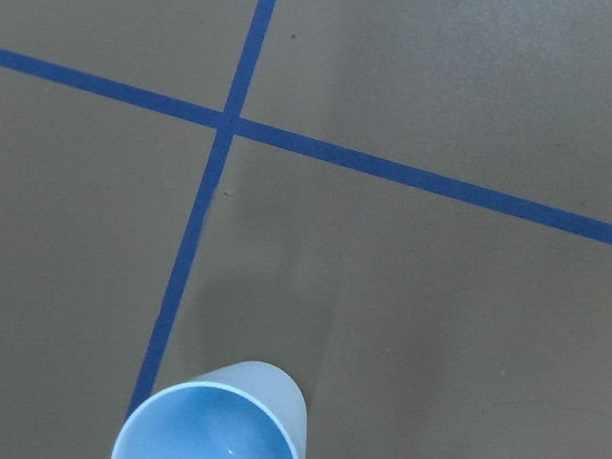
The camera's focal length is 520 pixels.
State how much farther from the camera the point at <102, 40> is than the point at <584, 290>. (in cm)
roughly 4.1 centimetres
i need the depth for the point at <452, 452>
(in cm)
roughly 26.9 centimetres
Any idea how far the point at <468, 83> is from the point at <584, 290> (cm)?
roughly 12.3 centimetres
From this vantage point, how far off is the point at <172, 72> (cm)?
roughly 29.4 centimetres
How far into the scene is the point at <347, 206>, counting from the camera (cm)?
roughly 27.8 centimetres
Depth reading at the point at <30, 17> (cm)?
roughly 30.8 centimetres
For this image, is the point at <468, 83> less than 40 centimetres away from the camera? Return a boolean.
true
